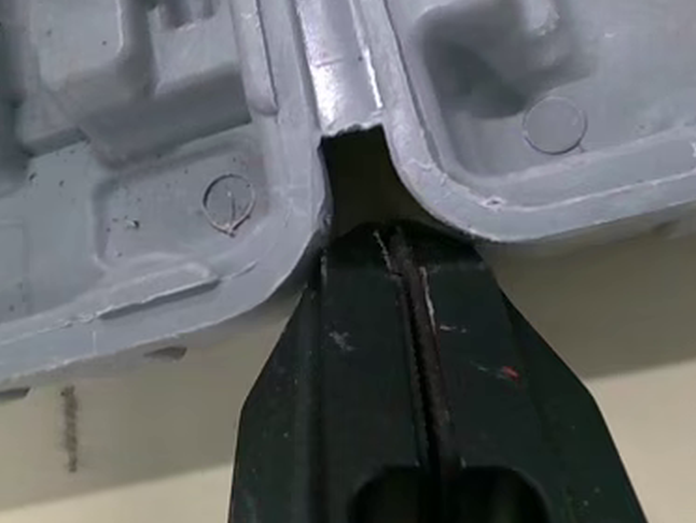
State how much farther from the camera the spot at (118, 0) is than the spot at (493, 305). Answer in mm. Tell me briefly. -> Approximately 30 mm.
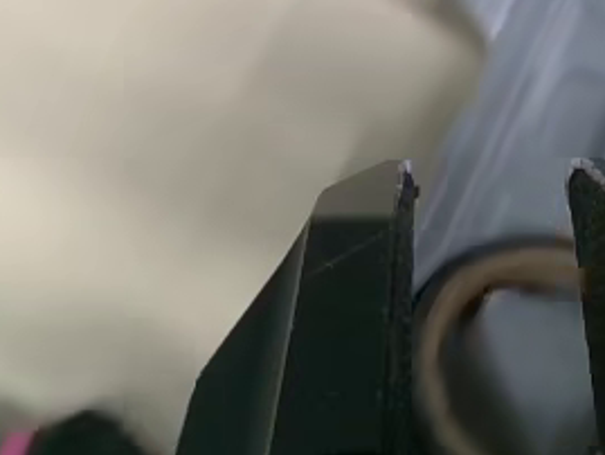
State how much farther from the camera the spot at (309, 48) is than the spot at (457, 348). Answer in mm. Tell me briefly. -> Approximately 39 mm.
